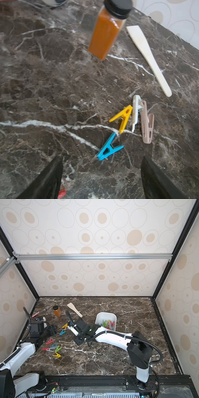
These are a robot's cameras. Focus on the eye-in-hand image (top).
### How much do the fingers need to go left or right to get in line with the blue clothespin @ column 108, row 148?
right by 12 millimeters

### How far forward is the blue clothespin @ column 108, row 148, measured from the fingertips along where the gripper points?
72 millimeters

